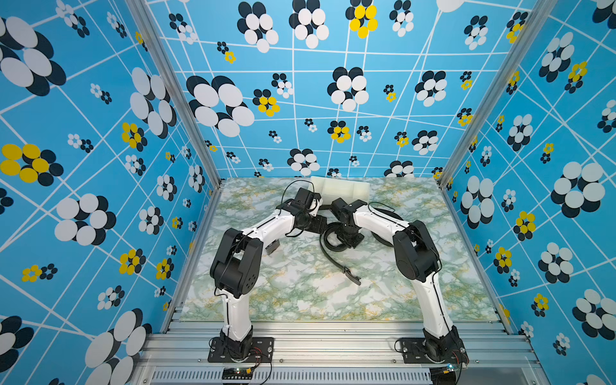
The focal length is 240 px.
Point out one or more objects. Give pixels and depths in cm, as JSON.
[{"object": "left green circuit board", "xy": [228, 373], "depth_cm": 73.2}, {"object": "aluminium front frame rail", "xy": [304, 353], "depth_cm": 75.6}]
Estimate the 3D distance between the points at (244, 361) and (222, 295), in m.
0.32
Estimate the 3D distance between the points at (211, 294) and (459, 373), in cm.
83.5
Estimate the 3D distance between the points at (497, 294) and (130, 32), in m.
1.51
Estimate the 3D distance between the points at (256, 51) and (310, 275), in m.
0.83
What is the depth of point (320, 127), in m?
1.03
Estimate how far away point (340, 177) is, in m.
1.25
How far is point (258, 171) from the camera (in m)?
1.22
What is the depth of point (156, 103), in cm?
80.7
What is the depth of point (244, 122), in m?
1.00
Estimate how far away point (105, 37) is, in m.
0.61
